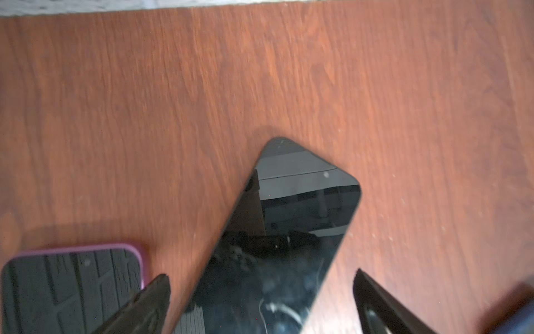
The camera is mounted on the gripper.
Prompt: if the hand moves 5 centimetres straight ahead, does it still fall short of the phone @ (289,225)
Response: no

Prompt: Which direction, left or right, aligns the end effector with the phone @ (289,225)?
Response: That's right.

